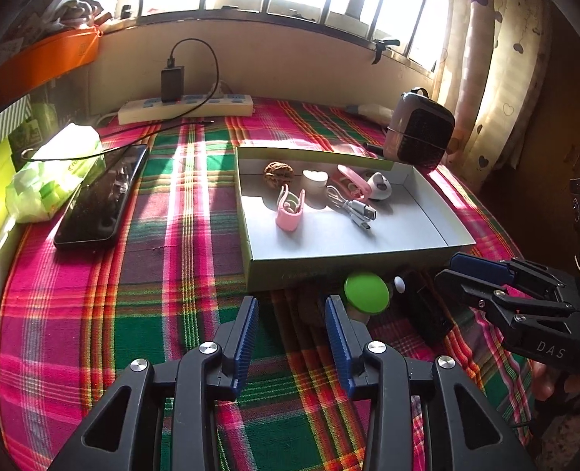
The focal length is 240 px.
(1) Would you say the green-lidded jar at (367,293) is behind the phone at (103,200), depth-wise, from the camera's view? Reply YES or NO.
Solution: NO
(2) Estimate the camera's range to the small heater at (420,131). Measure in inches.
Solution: 12.1
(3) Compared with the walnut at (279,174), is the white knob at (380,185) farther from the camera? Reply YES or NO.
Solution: YES
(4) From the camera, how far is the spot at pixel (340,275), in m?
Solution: 0.165
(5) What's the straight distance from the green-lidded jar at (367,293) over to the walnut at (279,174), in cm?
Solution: 14.0
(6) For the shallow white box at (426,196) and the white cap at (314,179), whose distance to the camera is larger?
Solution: shallow white box
